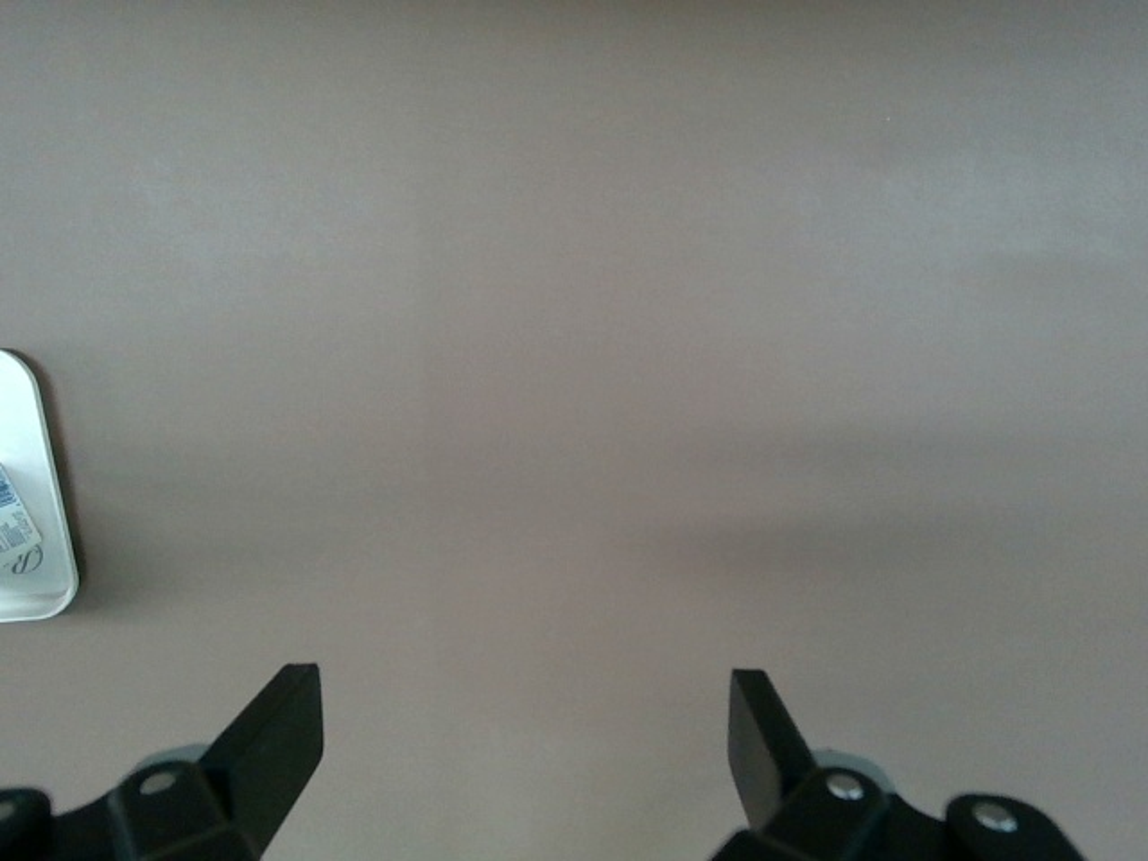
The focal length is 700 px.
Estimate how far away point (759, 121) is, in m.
0.517
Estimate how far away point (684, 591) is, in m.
0.587
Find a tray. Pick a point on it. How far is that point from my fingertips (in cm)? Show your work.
Where the fingertips would meet: at (532, 686), depth: about 16.4 cm
Tray: at (40, 433), depth: about 53.3 cm
Forward = object depth - fingertip depth = 53.3 - 16.4 = 36.9 cm
Right of the fingertips: about -40.6 cm
Down from the fingertips: about -6.0 cm
Straight-line distance = sqrt(forward^2 + right^2 + down^2) = sqrt(36.9^2 + (-40.6)^2 + (-6.0)^2) = 55.2 cm
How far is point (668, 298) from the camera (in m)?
0.540
